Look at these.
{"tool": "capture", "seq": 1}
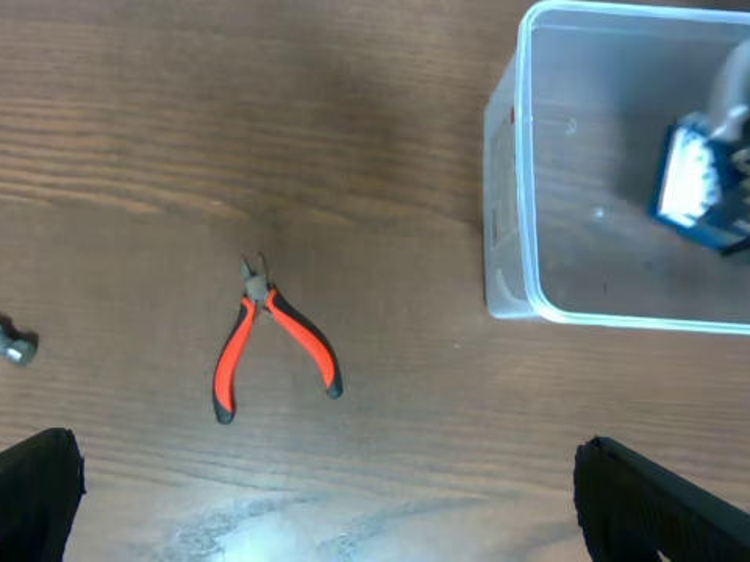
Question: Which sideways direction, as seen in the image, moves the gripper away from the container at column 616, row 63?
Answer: Left.

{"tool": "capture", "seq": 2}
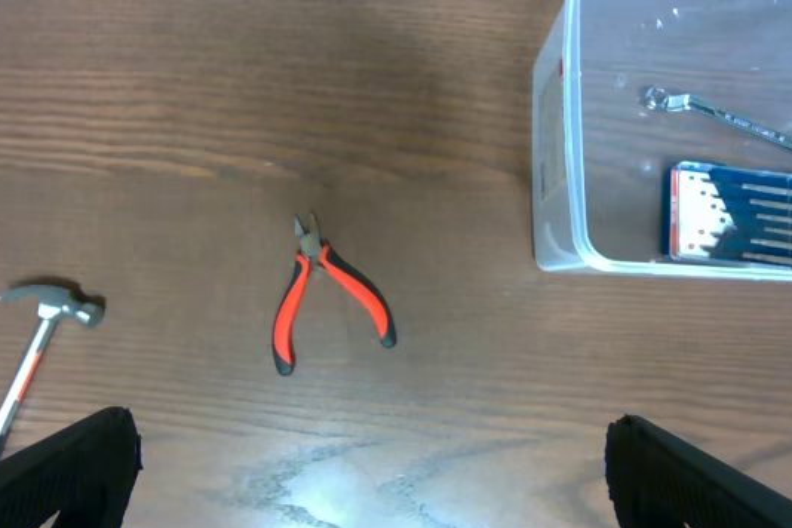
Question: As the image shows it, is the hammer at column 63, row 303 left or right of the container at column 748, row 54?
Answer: Left.

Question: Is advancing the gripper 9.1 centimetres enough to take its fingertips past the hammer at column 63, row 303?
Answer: No.

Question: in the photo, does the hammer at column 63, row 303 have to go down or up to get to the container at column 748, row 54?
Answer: Up.

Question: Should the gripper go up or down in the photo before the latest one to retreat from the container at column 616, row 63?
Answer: Down.

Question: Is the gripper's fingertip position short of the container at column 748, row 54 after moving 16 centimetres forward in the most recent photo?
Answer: Yes.

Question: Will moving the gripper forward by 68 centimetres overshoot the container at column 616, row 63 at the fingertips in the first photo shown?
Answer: Yes.

